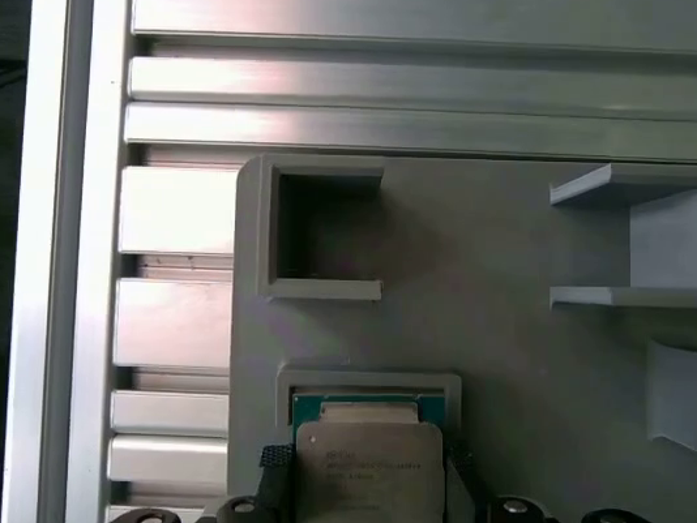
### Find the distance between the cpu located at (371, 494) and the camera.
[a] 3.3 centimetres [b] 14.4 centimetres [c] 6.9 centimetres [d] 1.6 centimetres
b

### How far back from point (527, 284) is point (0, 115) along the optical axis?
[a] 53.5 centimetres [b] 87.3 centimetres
b

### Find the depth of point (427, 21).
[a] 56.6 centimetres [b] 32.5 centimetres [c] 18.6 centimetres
c

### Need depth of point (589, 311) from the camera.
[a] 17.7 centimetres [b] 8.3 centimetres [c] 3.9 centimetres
a

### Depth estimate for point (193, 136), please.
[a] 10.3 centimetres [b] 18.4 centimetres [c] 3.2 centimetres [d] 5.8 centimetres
b

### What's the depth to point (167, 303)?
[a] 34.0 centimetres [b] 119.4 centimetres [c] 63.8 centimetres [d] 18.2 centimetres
d

